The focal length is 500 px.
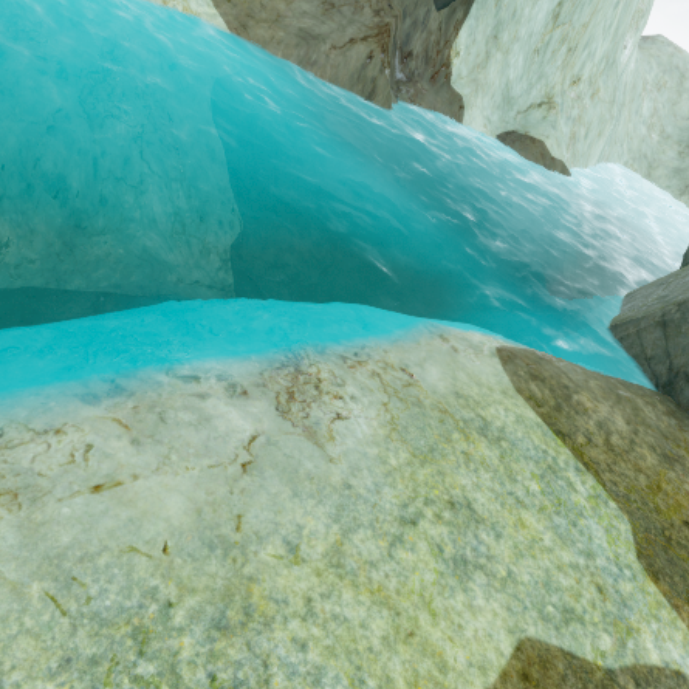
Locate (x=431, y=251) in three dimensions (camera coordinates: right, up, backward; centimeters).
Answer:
(339, 374, -2021)

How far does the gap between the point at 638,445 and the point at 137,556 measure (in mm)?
8639

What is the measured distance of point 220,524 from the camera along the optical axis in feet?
14.5

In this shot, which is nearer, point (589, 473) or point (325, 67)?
point (589, 473)

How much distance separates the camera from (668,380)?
11.8 meters

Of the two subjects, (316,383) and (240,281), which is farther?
(240,281)

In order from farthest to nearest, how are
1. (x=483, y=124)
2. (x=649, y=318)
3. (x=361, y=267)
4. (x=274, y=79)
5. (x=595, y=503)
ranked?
(x=483, y=124)
(x=361, y=267)
(x=274, y=79)
(x=649, y=318)
(x=595, y=503)

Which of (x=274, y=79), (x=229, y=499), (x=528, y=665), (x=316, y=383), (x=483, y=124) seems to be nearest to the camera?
(x=229, y=499)

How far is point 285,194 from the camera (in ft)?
56.1

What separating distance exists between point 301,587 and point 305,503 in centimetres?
81

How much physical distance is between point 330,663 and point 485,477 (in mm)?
3282

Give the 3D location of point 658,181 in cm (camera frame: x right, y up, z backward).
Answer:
(2192, 1149, -3678)

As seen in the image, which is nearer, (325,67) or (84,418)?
(84,418)

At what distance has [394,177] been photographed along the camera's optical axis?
19028 millimetres

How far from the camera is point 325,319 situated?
8.21m

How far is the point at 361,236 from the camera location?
18890 millimetres

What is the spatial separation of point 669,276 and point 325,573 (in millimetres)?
13620

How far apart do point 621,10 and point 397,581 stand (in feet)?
99.8

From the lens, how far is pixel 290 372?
21.2 ft

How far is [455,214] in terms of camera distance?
21.1m

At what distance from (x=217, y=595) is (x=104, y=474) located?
143cm

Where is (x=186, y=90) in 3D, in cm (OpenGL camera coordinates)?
(-470, 750, -1417)

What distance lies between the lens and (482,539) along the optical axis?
19.3ft
